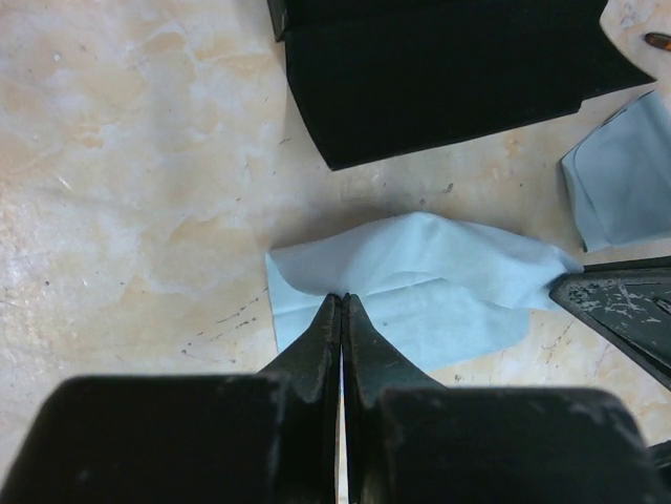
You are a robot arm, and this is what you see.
### How far away does the blue cloth at <440, 289> sit from the point where this was shot (centimeters)?
~19.9 cm.

### Between the blue cloth at <440, 289> and the black case at <440, 74>, how far is it (centimeters)?
~9.8 cm.

### Ranking the surface at <107, 91> and the black case at <440, 74> by distance from the camera, which comes out farther?
The black case at <440, 74>.

### What's the range from the camera to the surface at <19, 237> (centimeters)?
~14.9 cm.

### how much deeper in the frame is the surface at <369, 190> than the surface at <356, 139>
(in centimeters)
~3.4 cm.

### Give the 3D distance separating the surface at <171, 249> and the surface at <636, 27>. (in centimeters)
~25.1 cm.

